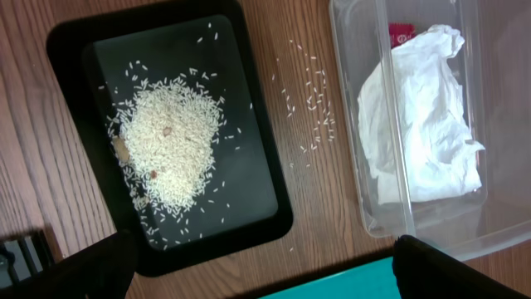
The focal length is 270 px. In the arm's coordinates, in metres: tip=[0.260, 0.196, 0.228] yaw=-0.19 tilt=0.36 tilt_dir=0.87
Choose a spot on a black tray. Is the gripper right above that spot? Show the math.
Black tray: pixel (150, 34)
Going straight down, the gripper lands at: (230, 150)
Error right in the picture ≈ -0.085 m
Error up in the picture ≈ 0.128 m
Picture right, in the arm's axes = (cos(yaw), sin(yaw)) = (cos(-0.19), sin(-0.19)) = (0.982, -0.189)
Picture up, in the arm's axes = (-sin(yaw), cos(yaw)) = (0.189, 0.982)
Move = error right × picture right + error up × picture up = -0.085 × (0.982, -0.189) + 0.128 × (0.189, 0.982) = (-0.059, 0.142) m
Target = tip + move = (0.260, 0.196) + (-0.059, 0.142) = (0.201, 0.338) m
Distance to move = √((-0.059)² + 0.142²) = 0.154 m
Lined up (within 0.02 m)? 0.154 ≥ 0.02, so no
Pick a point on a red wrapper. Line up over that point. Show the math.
Red wrapper: pixel (401, 30)
Going straight down, the gripper lands at: (230, 150)
Error right in the picture ≈ 0.184 m
Error up in the picture ≈ 0.136 m
Picture right, in the arm's axes = (cos(yaw), sin(yaw)) = (cos(-0.19), sin(-0.19)) = (0.982, -0.189)
Picture up, in the arm's axes = (-sin(yaw), cos(yaw)) = (0.189, 0.982)
Move = error right × picture right + error up × picture up = 0.184 × (0.982, -0.189) + 0.136 × (0.189, 0.982) = (0.206, 0.099) m
Target = tip + move = (0.260, 0.196) + (0.206, 0.099) = (0.466, 0.295) m
Distance to move = √(0.206² + 0.099²) = 0.229 m
Lined up before the move (within 0.02 m)? 0.229 ≥ 0.02, so no
